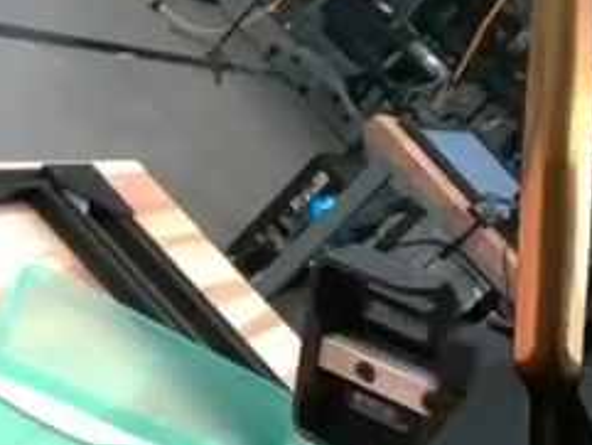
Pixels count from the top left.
Prompt: What's the depth of the spot at pixel <273, 239> in this frame?
A: 2.66m
B: 1.30m
Response: A

Prompt: What's the as-the-crow-flies distance from the gold utensil near <558, 111> to the spot at pixel <308, 232>?
A: 5.71m
B: 3.34m
C: 1.95m
Response: C

Prompt: From the spot at pixel <472, 429>, how far is the spot at pixel <273, 239>?
A: 2.58m
B: 1.33m
Response: A

Prompt: From the camera, how far is the spot at pixel <300, 158>?
A: 1.40m
B: 1.98m
C: 2.81m
D: 3.97m
Response: D

Prompt: Determine whether the spot at pixel <18, 28> is located at a distance greater than 2m from the camera.
A: No
B: Yes
Response: B

Prompt: Based on this photo, what's the distance between the spot at pixel <288, 23> and the spot at pixel <18, 28>?
A: 3.43m
B: 1.08m
C: 1.92m
D: 0.60m
Response: C

